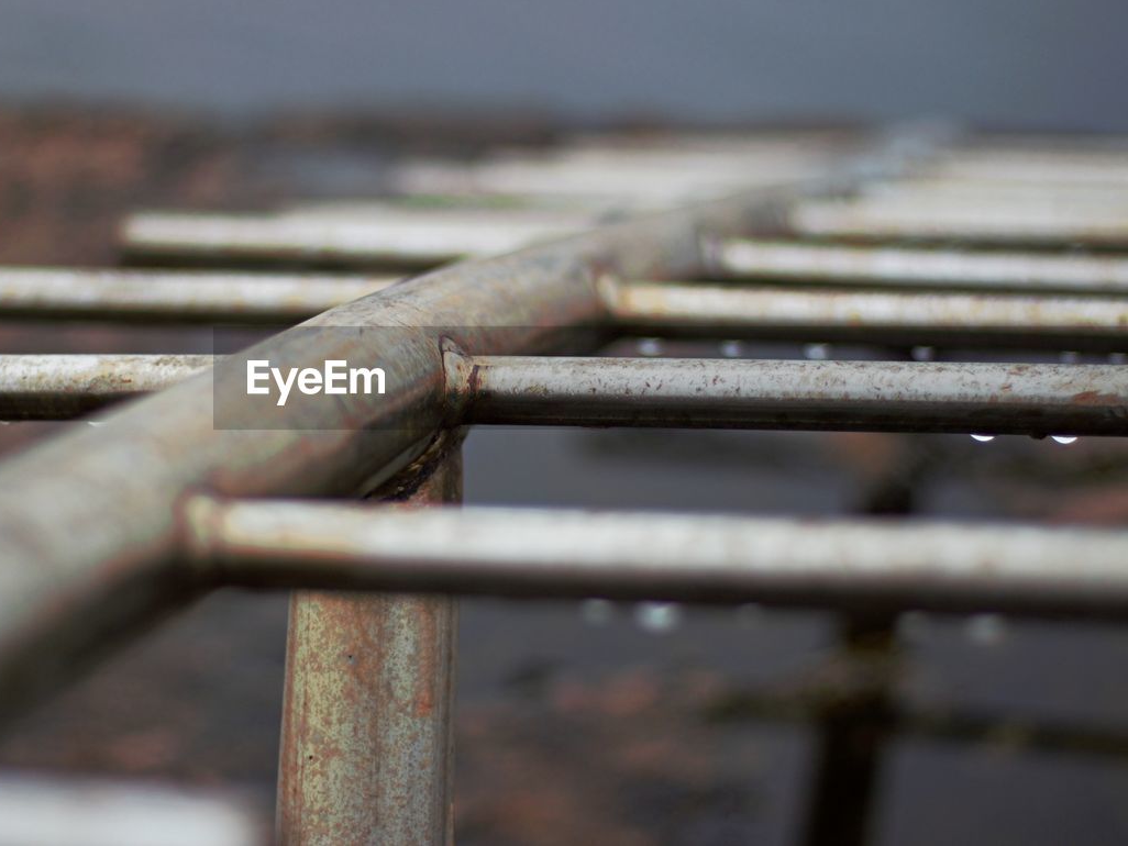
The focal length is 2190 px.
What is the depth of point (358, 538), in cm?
48.3
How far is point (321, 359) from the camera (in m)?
0.584
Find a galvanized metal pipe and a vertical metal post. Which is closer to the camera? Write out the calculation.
Galvanized metal pipe: pixel (136, 296), depth ~ 85.4 cm
Vertical metal post: pixel (374, 701), depth ~ 66.7 cm
Comparison: 66.7 < 85.4
Closer: vertical metal post
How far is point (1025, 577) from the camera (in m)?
0.469
